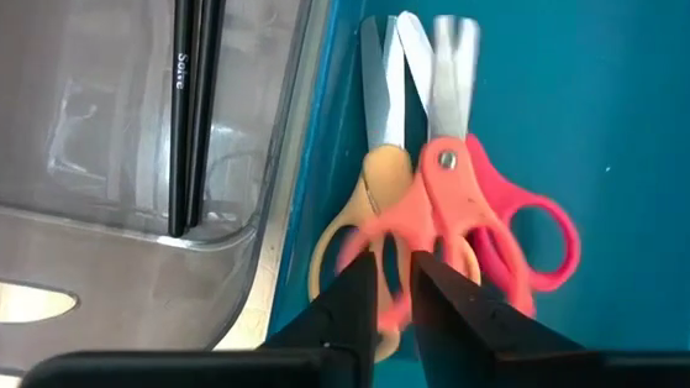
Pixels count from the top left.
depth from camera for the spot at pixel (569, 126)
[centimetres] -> 15.7 centimetres
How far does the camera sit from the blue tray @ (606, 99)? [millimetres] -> 158 millimetres
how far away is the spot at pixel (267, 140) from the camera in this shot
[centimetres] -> 14.8 centimetres
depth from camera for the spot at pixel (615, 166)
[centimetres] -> 15.9 centimetres
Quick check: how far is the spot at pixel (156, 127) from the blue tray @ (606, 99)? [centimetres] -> 17.5 centimetres
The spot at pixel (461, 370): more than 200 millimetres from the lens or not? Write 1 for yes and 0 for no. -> 0
